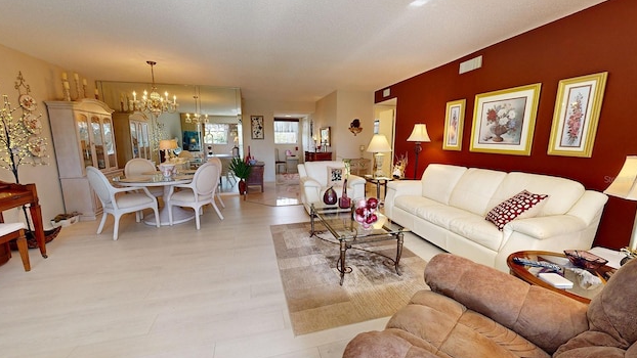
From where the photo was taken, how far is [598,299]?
0.96m

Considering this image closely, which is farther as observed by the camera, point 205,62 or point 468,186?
point 205,62

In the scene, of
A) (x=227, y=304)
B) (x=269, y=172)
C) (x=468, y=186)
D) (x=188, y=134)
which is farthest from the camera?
(x=269, y=172)

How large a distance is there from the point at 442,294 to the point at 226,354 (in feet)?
4.27

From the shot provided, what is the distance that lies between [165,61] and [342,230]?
12.0ft

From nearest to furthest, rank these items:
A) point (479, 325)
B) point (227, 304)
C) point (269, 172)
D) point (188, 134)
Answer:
point (479, 325)
point (227, 304)
point (188, 134)
point (269, 172)

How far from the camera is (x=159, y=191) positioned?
4129mm

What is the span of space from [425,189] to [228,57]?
3466 mm

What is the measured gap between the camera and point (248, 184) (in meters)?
5.81

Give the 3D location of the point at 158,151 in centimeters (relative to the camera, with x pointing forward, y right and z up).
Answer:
(563, -373, 64)

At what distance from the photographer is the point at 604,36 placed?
2210 mm

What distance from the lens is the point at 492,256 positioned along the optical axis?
2215 millimetres

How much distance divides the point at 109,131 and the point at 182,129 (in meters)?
1.33

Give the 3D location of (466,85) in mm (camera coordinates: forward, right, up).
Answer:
(3578, 2148, 1365)

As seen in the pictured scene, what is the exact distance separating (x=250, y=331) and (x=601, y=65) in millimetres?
3708

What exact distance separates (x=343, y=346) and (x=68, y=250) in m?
3.31

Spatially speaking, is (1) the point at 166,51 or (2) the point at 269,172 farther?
(2) the point at 269,172

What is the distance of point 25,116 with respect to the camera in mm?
3202

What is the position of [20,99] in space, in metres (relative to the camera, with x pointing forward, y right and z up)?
(3.15, -3.89, 1.04)

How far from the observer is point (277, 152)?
10437mm

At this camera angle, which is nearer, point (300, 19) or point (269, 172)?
point (300, 19)

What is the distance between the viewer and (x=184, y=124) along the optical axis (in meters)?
5.54

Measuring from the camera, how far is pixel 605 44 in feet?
7.25
